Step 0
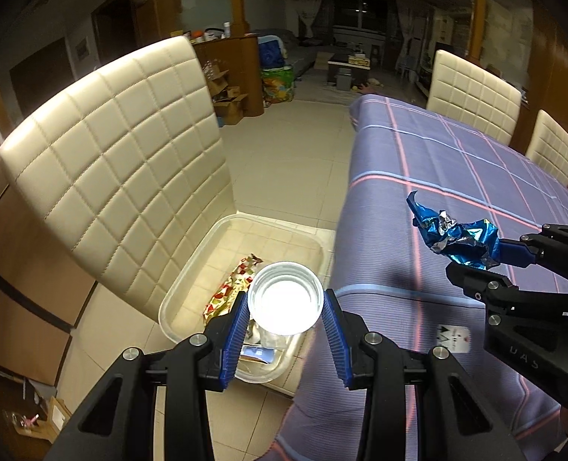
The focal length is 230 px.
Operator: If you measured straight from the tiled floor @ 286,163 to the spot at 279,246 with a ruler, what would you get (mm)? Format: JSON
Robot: {"answer_mm": 1231}
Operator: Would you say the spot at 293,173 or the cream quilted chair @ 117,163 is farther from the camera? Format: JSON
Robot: {"answer": "spot at 293,173"}
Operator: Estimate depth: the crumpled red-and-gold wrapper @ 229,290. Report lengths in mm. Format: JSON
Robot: {"answer_mm": 457}
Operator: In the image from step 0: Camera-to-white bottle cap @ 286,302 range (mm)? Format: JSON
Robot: {"answer_mm": 122}
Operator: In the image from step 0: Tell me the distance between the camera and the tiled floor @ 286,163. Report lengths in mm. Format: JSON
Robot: {"answer_mm": 1593}
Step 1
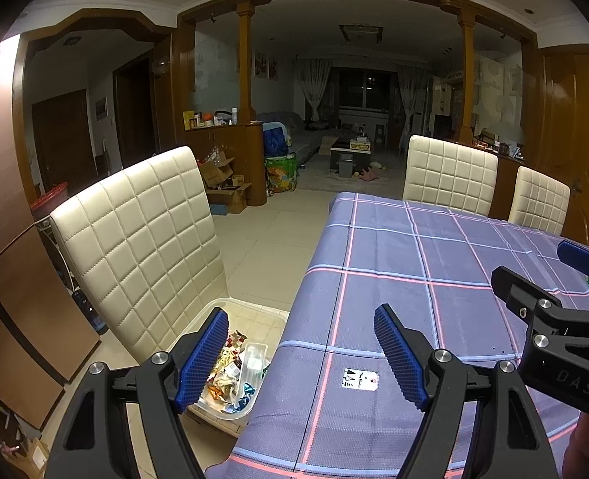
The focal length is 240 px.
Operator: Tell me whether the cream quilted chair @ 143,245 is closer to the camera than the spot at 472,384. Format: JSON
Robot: {"answer": false}
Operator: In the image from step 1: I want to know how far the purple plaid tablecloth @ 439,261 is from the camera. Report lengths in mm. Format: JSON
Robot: {"answer_mm": 439}
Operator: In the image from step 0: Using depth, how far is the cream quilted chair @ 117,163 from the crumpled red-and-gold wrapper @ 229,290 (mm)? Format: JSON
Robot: {"answer_mm": 325}
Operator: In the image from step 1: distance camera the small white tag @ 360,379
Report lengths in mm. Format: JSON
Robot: {"answer_mm": 246}
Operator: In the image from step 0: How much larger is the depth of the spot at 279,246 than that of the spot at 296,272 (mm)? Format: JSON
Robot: {"answer_mm": 344}
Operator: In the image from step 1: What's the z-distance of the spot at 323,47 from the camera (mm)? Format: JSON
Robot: {"answer_mm": 3851}
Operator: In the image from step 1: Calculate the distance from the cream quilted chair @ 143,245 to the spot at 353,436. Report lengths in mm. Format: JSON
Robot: {"answer_mm": 494}
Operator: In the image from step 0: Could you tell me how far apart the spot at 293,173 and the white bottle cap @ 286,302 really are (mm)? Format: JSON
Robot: {"answer_mm": 1454}
